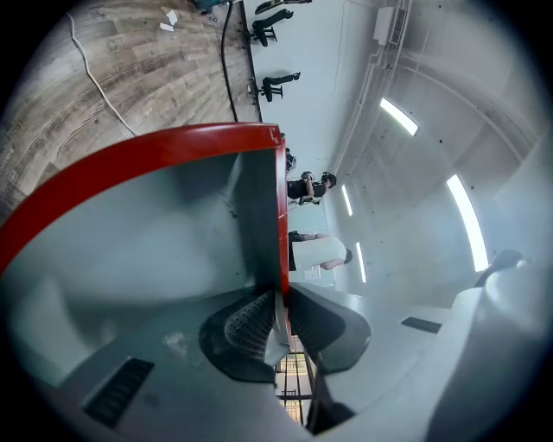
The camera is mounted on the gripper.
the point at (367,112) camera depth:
257.3 cm.
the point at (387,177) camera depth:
311.5 cm.
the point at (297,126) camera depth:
349.4 cm.
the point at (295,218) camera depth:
516.7 cm.
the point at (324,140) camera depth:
394.8 cm.
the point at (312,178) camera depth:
206.6 cm.
